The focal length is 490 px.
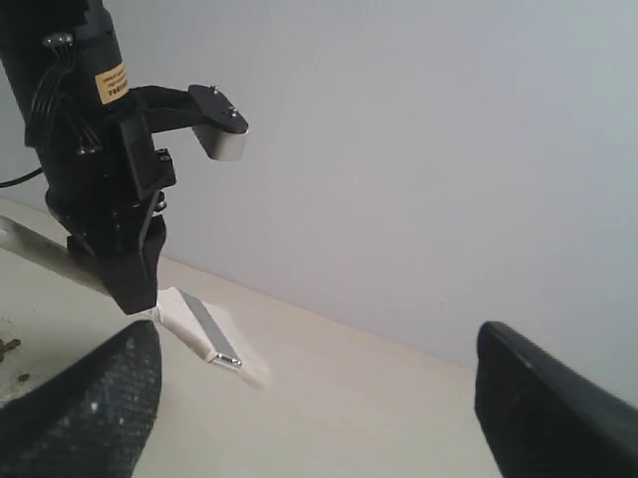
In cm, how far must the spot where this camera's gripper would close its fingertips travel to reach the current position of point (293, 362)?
48.6

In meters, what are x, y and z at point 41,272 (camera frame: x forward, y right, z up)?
(0.608, -0.339, -0.064)

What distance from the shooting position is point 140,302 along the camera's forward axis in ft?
1.092

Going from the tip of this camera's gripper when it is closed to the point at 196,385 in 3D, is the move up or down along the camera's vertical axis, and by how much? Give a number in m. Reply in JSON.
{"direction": "down", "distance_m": 0.133}

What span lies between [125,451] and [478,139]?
0.588 m

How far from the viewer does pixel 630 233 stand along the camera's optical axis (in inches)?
23.84

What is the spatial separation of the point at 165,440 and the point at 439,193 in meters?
0.427

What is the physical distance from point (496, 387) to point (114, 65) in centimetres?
23.4

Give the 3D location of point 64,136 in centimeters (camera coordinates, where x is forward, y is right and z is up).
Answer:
(25.7, -13.1, 4.3)

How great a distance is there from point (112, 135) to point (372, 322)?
52.3cm

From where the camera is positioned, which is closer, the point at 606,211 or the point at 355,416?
the point at 355,416

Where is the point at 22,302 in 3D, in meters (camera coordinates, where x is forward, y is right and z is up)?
(0.538, -0.320, -0.089)

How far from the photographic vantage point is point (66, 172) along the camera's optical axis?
269 millimetres

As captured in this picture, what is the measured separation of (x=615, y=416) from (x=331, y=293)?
2.104 ft

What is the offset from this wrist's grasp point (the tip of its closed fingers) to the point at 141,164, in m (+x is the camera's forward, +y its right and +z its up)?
(0.158, -0.099, 0.063)

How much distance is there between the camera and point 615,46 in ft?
1.830

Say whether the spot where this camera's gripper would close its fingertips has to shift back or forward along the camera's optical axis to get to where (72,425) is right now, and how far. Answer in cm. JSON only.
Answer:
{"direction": "back", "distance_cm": 4.2}

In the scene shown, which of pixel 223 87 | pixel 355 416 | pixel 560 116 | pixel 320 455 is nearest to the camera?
pixel 320 455

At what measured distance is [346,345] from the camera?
663mm

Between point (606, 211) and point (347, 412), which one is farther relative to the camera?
point (606, 211)

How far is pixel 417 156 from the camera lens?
637mm

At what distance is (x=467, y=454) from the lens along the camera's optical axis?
20.68 inches

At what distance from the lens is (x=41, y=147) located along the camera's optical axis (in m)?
0.260

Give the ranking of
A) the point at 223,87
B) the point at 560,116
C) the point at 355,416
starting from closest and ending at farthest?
the point at 355,416
the point at 560,116
the point at 223,87

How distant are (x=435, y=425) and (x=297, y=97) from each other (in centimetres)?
43.6

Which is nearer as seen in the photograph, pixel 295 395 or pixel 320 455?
pixel 320 455

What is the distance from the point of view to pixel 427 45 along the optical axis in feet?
1.971
